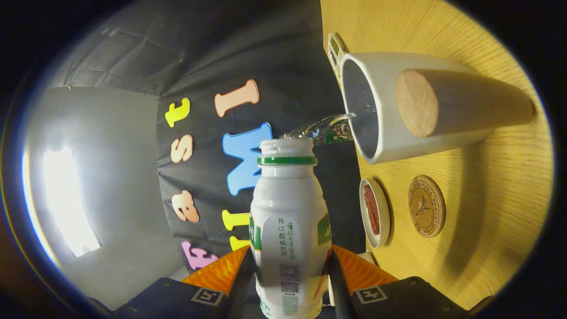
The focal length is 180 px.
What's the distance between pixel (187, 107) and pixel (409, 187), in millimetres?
Looks like 1155 mm.
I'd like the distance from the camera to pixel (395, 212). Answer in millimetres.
Depth: 274 mm.
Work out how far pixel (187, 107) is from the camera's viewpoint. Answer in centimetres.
It's about 96.2 cm away.
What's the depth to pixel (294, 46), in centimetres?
Close to 77.3 cm.
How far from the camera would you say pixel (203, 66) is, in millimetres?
About 906 mm from the camera.
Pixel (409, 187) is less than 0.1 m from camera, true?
no
